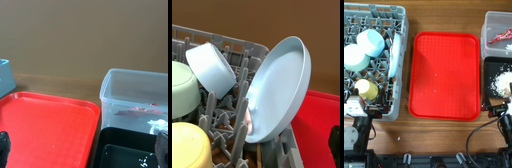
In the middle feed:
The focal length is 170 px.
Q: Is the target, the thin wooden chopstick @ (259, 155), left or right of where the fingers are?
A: right
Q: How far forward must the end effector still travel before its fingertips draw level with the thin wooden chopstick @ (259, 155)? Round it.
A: 4 inches
